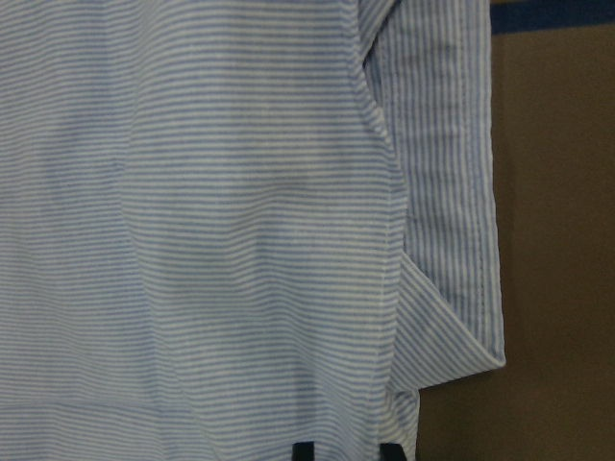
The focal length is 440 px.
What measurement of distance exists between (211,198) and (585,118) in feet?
0.41

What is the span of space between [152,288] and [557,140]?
154mm

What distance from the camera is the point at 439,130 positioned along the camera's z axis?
0.16 metres

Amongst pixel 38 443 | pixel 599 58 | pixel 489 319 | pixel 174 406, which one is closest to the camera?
pixel 599 58

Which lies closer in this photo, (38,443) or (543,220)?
(543,220)

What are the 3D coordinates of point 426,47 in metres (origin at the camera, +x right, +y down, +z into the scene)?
(0.041, -0.063, 0.153)

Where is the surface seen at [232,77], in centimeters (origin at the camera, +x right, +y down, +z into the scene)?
(-2.5, -5.0, 14.5)

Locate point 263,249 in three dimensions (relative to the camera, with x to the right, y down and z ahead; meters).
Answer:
(-0.016, 0.007, 0.160)

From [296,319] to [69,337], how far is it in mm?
130

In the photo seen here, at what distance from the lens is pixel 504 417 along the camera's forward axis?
6.75 inches

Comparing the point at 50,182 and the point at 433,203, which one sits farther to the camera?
the point at 50,182

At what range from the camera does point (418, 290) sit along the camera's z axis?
0.538 feet

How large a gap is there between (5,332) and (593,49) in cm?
29.0

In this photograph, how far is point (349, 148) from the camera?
15.7 cm

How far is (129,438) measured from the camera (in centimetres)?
21.6

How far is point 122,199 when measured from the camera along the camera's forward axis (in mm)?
169

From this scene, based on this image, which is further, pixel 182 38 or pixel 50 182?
pixel 50 182

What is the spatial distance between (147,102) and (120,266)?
85 millimetres

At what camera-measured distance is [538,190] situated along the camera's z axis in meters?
0.15

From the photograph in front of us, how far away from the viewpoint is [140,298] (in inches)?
8.06

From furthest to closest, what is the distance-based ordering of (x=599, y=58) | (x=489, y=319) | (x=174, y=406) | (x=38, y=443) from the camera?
1. (x=38, y=443)
2. (x=174, y=406)
3. (x=489, y=319)
4. (x=599, y=58)

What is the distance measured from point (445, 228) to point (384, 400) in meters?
0.07

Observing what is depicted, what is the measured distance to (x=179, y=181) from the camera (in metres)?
0.15
